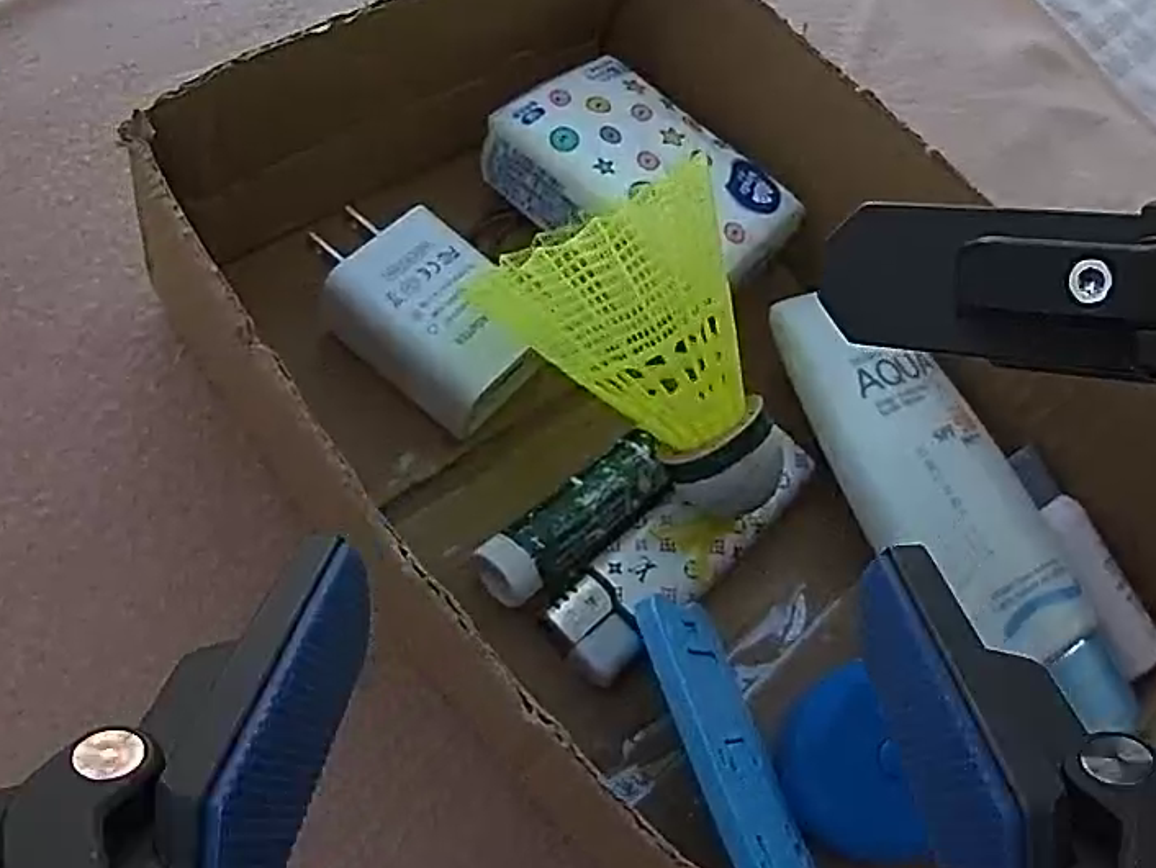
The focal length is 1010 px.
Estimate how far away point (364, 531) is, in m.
0.17
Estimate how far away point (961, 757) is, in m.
0.08
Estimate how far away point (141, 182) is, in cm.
19.5
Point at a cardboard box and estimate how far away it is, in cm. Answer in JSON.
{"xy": [351, 113], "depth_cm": 25.2}
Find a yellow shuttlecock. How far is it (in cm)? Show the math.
Location: (614, 298)
Opposite edges: (583, 222), (743, 513)
Apparent size = sqrt((743 - 583)^2 + (513 - 222)^2) = 332 px
Real size ≈ 7.5 cm
Depth = focal length * real size / apparent size = 1010 * 7.5 / 332 = 22.8 cm
